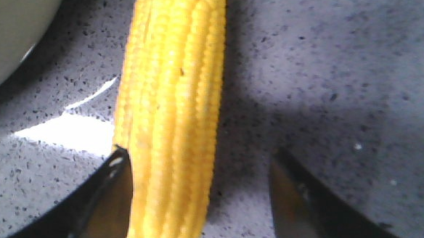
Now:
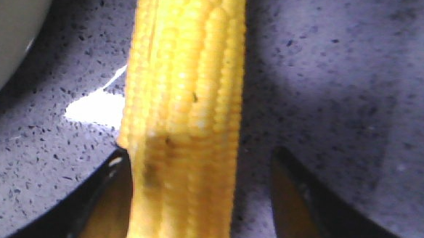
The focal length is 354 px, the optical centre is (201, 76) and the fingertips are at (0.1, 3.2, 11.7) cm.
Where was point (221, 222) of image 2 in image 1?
[200, 192]
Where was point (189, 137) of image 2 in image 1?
[176, 105]
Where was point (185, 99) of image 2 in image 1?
[174, 73]
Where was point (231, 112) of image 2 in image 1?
[213, 89]
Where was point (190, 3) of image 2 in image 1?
out of view
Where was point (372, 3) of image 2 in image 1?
[333, 6]
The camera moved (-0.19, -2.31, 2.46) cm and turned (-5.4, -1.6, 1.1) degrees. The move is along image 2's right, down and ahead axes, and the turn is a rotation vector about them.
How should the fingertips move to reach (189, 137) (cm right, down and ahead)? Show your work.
In image 1: (176, 105)
Lens distortion: small
Corrected for the turn = (176, 105) rotated by (5.4, 1.6, -1.1) degrees = (186, 72)
Parallax in y = 72 - 137 = -65 px
Pixels from centre = 72 - 76 = -4 px
Depth = (focal length * move down - pixels from centre * move ahead) / parallax = (354 * (-2.31) - (-4) * 2.46) / (-65) = (-817.74 - (-9.84)) / (-65) = -807.9 / (-65) = 12.4 cm
Right of the camera = (x - centre x) * depth / focal length = (189 - 201) * 12.4 / 354 = -0.4 cm
Down from the camera = (y - centre y) * depth / focal length = (137 - 76) * 12.4 / 354 = 2.1 cm
From the fingertips = (right, down, depth) - fingertips = (-0.4, 2.1, 12.4) - (0.1, 3.2, 11.7) = (-0.5, -1.1, 0.7) cm
Between the fingers? maybe
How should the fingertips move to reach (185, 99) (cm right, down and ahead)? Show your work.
In image 1: (174, 73)
Lens distortion: small
Corrected for the turn = (174, 73) rotated by (5.4, 1.6, -1.1) degrees = (183, 40)
Parallax in y = 40 - 99 = -59 px
Pixels from centre = 40 - 76 = -36 px
Depth = (focal length * move down - pixels from centre * move ahead) / parallax = (354 * (-2.31) - (-36) * 2.46) / (-59) = (-817.74 - (-88.56)) / (-59) = -729.18 / (-59) = 12.4 cm
Right of the camera = (x - centre x) * depth / focal length = (185 - 201) * 12.4 / 354 = -0.6 cm
Down from the camera = (y - centre y) * depth / focal length = (99 - 76) * 12.4 / 354 = 0.8 cm
From the fingertips = (right, down, depth) - fingertips = (-0.6, 0.8, 12.4) - (0.1, 3.2, 11.7) = (-0.7, -2.4, 0.7) cm
Between the fingers? no
